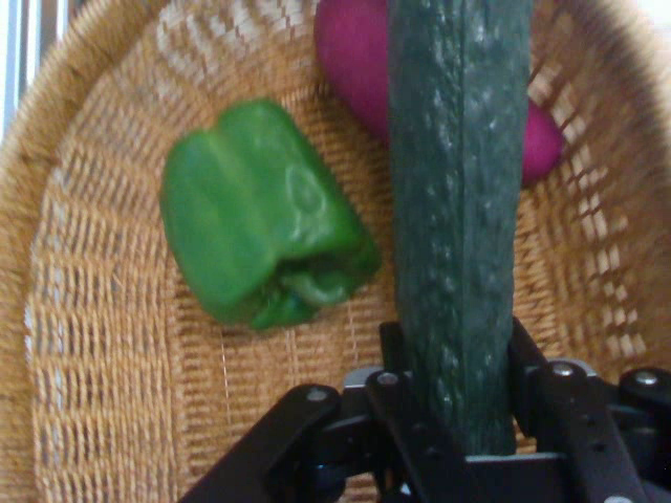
Input: Checking: how far is the point at (x=543, y=18) from my camera right now? Give it in centimeters.
Output: Approximately 21.9 centimeters
Input: The point at (x=255, y=89) or the green bell pepper @ (x=263, y=246), which one's closer?
Output: The green bell pepper @ (x=263, y=246)
Input: Please verify whether the lens is less than 30 centimeters from the magenta vegetable @ (x=356, y=58).
Output: Yep
Input: Distance between the point at (x=543, y=18) and the green bell pepper @ (x=263, y=246) please
Give it in centimeters.
Output: Approximately 12.4 centimeters
Input: i need the depth for the wicker basket @ (x=95, y=315)
Give it in centimeters.
Output: Approximately 26.5 centimeters
Input: Say whether the point at (x=237, y=114) is located less than 10 centimeters from the camera that shot this.
Output: Nope
Input: Please determine how far apart the point at (x=578, y=212) and the magenta vegetable @ (x=356, y=58) are. Give it in centimeters.
Output: Approximately 9.9 centimeters
